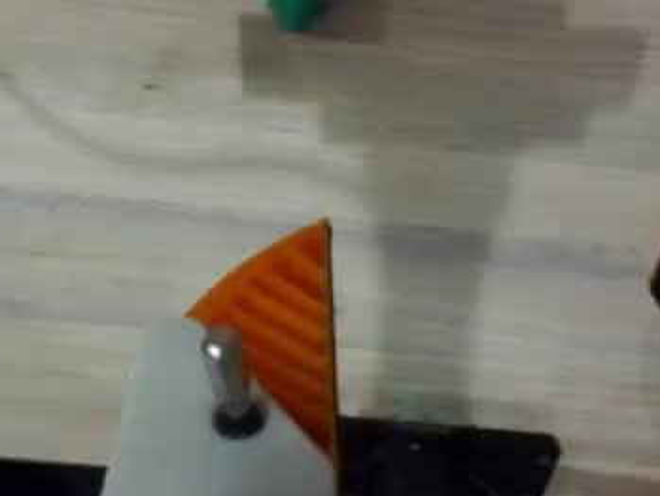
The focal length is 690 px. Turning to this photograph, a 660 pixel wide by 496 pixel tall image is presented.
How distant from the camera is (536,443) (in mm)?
411

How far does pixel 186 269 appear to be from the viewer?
0.37m

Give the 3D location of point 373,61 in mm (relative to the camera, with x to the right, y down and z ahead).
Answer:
(20, -87, 325)

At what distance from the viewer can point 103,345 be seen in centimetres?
39.0

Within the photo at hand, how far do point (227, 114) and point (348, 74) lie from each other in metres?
0.06

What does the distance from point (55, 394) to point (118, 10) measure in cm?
22.4

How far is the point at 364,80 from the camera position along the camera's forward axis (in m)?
0.33

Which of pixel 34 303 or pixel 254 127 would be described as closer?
pixel 254 127

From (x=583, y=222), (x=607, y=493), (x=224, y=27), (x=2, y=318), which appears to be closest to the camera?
(x=224, y=27)

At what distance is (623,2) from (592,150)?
68 mm

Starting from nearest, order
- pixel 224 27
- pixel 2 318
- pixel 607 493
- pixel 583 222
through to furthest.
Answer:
pixel 224 27
pixel 583 222
pixel 2 318
pixel 607 493

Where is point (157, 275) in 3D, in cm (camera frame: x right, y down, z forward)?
(-9.3, 1.5, 37.1)

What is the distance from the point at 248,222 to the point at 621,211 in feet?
0.63

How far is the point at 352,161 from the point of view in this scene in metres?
0.34

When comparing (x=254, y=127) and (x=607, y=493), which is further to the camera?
(x=607, y=493)

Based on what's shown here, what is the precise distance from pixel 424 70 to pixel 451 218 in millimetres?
76

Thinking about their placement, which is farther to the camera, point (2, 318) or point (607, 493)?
point (607, 493)

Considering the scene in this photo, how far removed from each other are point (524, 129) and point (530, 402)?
164 millimetres

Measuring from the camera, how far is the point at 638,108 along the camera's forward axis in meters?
0.33

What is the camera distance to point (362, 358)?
39.2 cm

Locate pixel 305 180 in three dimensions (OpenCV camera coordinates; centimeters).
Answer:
(-1.2, -3.4, 34.8)

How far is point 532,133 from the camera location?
33.8 centimetres

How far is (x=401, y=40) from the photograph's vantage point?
32.1 cm
